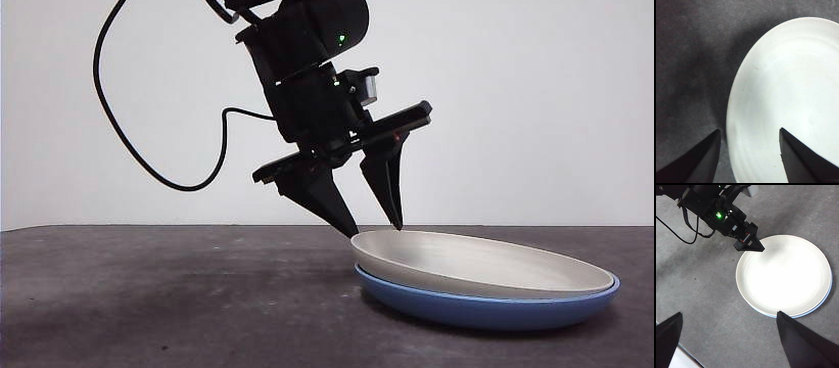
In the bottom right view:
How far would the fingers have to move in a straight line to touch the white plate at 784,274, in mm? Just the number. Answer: 319
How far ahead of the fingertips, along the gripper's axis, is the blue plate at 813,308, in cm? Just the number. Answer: 19.2
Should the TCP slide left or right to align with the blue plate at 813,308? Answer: right
